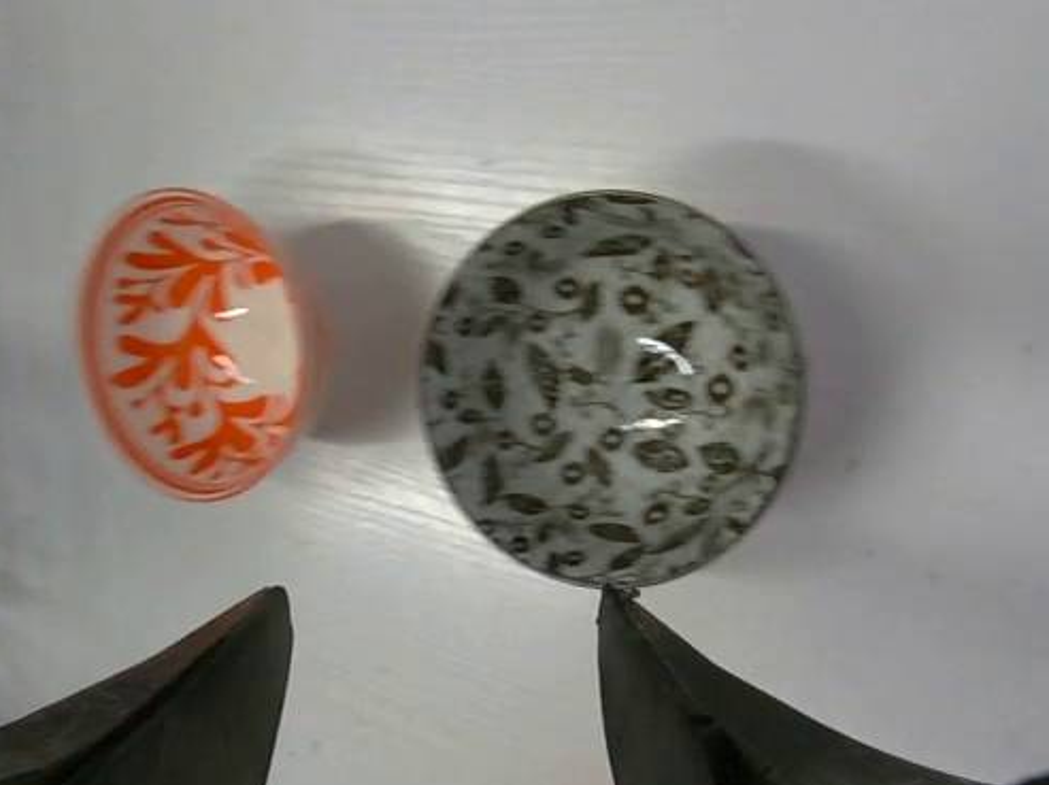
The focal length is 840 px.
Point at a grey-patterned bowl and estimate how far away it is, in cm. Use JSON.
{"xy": [611, 377], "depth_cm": 29.3}
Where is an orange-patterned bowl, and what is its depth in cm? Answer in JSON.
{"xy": [201, 356], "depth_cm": 35.8}
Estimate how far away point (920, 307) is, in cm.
25.4
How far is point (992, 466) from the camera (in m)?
0.255
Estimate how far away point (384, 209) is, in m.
0.325
